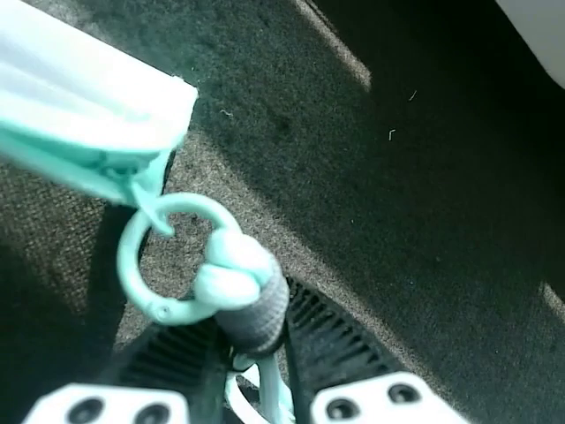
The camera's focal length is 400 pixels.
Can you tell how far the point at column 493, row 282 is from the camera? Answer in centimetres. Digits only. 24.6
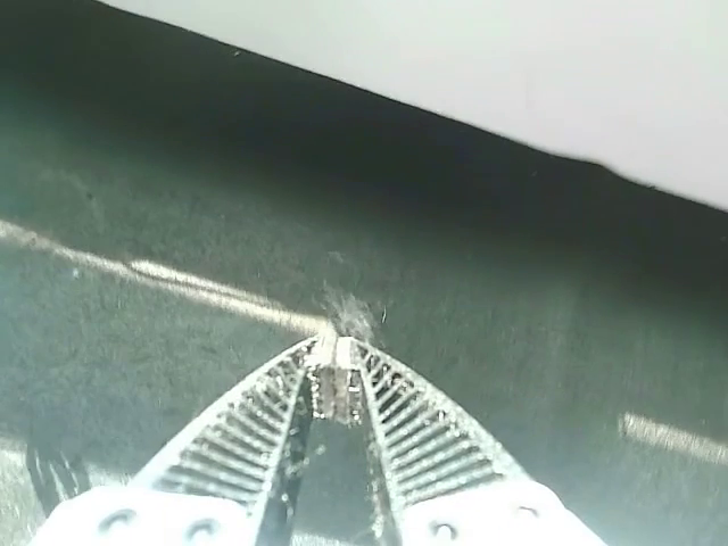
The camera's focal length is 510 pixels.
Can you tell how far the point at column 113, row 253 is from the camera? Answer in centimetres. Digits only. 30.7
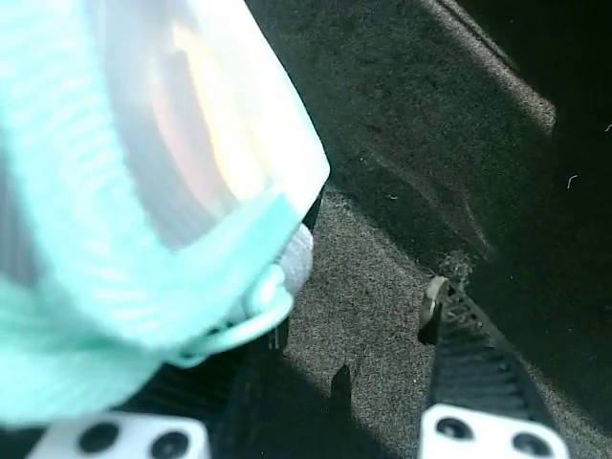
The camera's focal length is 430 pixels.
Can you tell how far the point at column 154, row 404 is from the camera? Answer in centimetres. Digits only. 8.0
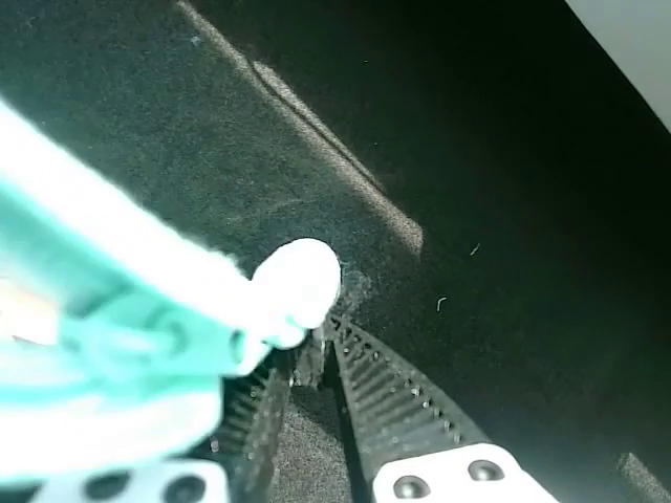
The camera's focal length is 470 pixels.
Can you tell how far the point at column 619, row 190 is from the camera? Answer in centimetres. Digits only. 29.4
